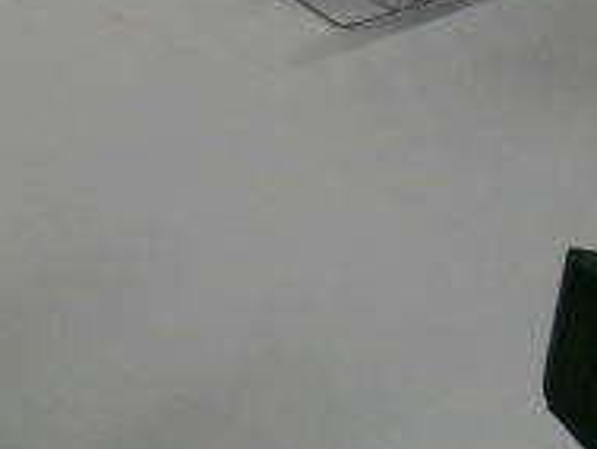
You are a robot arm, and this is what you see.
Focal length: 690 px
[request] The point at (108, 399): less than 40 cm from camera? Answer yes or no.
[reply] Yes
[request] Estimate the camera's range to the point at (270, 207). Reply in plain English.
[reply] Its depth is about 28.0 cm.
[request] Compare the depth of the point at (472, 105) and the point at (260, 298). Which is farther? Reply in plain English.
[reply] My answer is the point at (472, 105).
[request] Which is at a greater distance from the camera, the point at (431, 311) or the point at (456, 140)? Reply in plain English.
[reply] The point at (456, 140) is farther.
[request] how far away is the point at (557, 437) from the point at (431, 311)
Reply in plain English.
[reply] 5.6 cm
